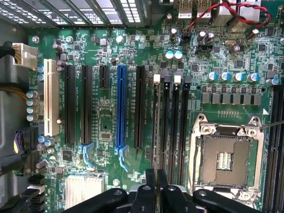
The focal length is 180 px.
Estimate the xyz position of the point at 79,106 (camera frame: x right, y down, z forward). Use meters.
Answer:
(-0.073, -0.002, 0.206)

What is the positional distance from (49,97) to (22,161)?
0.230 ft

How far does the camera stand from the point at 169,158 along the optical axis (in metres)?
0.198

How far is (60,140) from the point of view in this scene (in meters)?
0.212

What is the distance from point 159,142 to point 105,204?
12.0cm

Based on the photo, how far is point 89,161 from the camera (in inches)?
8.28

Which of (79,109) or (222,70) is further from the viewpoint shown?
(79,109)

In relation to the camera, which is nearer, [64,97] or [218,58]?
[218,58]

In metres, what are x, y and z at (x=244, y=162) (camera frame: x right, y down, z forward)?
(0.113, 0.059, 0.190)

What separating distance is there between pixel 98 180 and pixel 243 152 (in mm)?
167

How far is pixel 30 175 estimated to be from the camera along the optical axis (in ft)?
0.712

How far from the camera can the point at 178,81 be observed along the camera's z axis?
0.173 metres

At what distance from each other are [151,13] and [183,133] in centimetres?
13.2

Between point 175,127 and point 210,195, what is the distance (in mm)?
106

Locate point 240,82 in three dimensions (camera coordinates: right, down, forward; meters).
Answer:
(0.106, -0.028, 0.185)

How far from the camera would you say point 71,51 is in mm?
202

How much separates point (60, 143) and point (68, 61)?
99mm

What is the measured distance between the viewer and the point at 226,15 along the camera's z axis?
0.519 ft

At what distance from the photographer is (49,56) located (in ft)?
0.670

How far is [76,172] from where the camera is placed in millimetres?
214

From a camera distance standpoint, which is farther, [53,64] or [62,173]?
[62,173]
